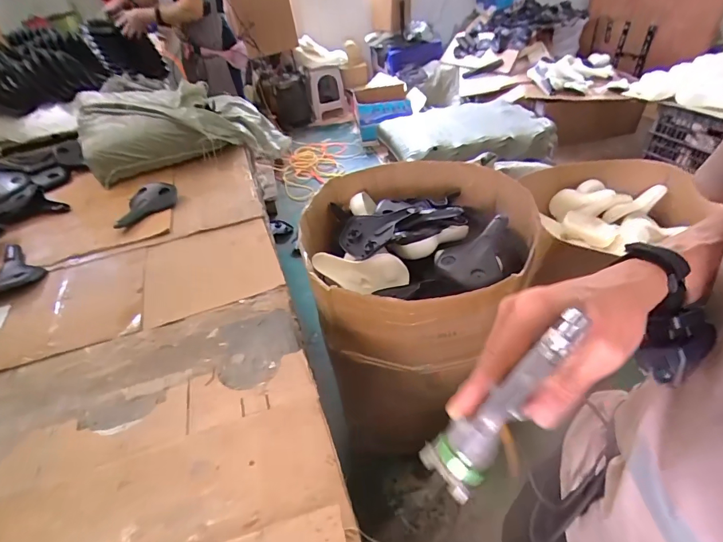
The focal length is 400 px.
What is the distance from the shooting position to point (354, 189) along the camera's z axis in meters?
1.370

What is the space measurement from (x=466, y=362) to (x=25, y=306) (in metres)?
1.227

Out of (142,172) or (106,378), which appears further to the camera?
(142,172)

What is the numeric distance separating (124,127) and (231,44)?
1147 mm

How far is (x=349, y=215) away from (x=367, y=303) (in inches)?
20.23

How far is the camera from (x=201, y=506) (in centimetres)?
61.4

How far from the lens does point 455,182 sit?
1.389 meters

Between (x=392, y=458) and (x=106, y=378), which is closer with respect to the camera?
(x=106, y=378)

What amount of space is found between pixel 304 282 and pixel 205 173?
74.8cm

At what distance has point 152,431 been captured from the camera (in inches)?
28.03

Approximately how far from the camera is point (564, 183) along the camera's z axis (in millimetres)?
1766

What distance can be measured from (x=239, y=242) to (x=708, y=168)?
1.128m

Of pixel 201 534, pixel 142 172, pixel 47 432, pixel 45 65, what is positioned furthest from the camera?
pixel 45 65

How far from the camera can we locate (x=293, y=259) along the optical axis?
2.385 metres

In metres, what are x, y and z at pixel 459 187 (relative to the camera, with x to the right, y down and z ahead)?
(0.348, -0.297, 1.403)

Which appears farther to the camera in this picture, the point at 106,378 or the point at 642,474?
the point at 106,378

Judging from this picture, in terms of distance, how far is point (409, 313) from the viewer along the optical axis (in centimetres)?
87.5

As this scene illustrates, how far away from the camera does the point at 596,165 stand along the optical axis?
1778 mm

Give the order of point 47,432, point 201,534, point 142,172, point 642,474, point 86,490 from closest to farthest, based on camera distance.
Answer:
point 642,474 < point 201,534 < point 86,490 < point 47,432 < point 142,172

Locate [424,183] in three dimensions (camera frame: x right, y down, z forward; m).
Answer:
(0.218, -0.305, 1.377)

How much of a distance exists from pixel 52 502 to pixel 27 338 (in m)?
0.560

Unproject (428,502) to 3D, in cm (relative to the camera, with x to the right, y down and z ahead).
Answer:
(21.3, 73.8, 126.6)

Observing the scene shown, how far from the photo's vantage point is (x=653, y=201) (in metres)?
1.747
